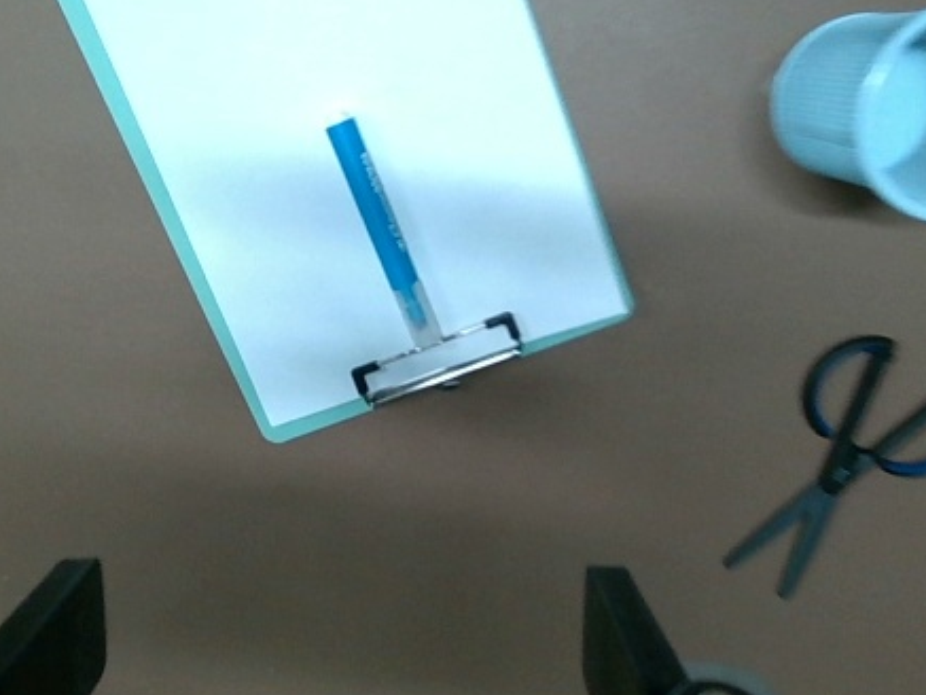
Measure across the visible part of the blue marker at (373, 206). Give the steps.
Actual span ≈ 12.9 cm
Endpoints: (340, 124), (430, 345)
Apparent span = sqrt((430 - 340)^2 + (345 - 124)^2) = 239 px
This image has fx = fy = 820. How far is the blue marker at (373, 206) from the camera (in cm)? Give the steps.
Distance from the camera = focal length * actual span / apparent span = 820 * 12.9 / 239 = 44.3 cm
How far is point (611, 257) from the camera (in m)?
0.439
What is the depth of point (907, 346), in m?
0.442
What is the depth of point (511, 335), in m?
0.447
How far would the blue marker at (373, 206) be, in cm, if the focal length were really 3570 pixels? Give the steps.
Distance from the camera = focal length * actual span / apparent span = 3570 * 12.9 / 239 = 192.7 cm
